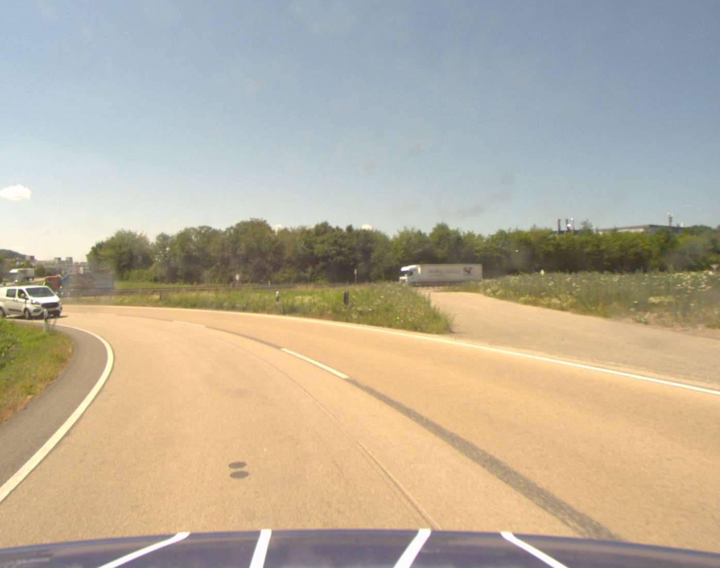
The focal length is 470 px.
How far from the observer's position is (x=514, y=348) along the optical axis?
1182 cm

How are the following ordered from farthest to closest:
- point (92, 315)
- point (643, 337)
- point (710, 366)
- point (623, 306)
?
1. point (92, 315)
2. point (623, 306)
3. point (643, 337)
4. point (710, 366)

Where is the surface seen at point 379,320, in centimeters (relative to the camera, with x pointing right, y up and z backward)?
(48, -130, -1696)

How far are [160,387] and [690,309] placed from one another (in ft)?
56.2

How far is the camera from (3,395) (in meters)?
6.54

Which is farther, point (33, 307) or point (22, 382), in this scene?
point (33, 307)

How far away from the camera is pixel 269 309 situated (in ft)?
76.4

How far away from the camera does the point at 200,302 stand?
94.7 ft

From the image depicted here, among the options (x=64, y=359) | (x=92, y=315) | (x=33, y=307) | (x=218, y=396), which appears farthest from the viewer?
(x=92, y=315)

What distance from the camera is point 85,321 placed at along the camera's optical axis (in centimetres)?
2274

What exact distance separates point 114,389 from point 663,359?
10.4m

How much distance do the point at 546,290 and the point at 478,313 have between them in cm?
497

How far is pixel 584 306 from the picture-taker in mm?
19615

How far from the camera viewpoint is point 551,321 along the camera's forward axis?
18476mm

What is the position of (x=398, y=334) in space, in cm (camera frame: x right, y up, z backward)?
(97, -152, -1469)

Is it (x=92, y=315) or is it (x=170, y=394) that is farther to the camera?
(x=92, y=315)

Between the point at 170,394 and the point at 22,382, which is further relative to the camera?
the point at 22,382

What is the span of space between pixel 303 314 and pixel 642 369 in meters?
14.2

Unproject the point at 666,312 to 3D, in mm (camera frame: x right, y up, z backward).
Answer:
(8572, -871, -15777)

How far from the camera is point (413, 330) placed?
14021mm

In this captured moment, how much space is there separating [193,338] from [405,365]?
313 inches

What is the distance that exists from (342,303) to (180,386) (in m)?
11.6

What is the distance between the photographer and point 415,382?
8074 millimetres
